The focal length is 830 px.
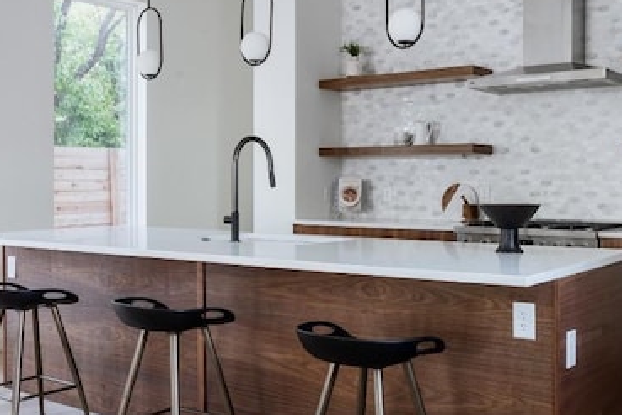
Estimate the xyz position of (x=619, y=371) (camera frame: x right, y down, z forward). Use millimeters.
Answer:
(1132, 604, 3044)

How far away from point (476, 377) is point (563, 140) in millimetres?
2901

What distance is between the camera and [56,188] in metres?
6.01

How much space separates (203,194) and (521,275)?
4942 millimetres

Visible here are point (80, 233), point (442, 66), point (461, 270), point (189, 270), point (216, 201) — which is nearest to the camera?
point (461, 270)

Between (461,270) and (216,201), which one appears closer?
(461,270)

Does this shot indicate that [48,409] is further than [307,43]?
No

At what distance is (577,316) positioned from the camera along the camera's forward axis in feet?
8.84

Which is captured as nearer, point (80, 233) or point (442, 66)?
point (80, 233)

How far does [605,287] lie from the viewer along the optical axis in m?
2.92

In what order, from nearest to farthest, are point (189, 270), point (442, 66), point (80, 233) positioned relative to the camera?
point (189, 270)
point (80, 233)
point (442, 66)

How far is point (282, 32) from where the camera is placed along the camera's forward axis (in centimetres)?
592

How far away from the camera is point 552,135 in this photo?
5.29m

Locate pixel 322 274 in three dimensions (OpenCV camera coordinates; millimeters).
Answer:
(44, 248, 3089)

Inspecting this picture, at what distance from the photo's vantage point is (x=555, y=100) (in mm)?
5272

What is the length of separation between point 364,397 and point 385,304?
13.7 inches

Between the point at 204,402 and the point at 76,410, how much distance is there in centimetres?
93

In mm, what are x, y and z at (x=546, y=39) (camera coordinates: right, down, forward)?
(1420, -1008, 5042)

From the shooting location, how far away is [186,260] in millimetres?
3402

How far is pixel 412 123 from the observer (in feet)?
19.4

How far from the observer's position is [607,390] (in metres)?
2.93

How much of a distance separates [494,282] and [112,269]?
6.75 ft

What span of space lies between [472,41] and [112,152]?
286 centimetres
